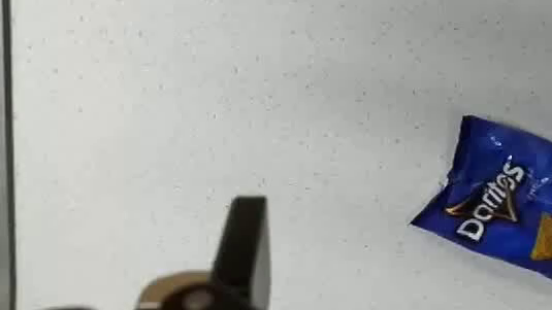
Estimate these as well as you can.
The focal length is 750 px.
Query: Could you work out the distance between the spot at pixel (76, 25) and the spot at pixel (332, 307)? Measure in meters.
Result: The spot at pixel (76, 25) and the spot at pixel (332, 307) sit about 0.335 m from each other.
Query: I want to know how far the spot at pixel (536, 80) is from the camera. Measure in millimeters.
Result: The spot at pixel (536, 80) is at a depth of 563 mm.
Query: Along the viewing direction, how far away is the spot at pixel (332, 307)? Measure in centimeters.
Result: The spot at pixel (332, 307) lies at roughly 69.8 cm from the camera.
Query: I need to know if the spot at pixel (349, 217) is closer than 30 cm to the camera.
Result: No
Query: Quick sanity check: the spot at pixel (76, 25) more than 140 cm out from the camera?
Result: No
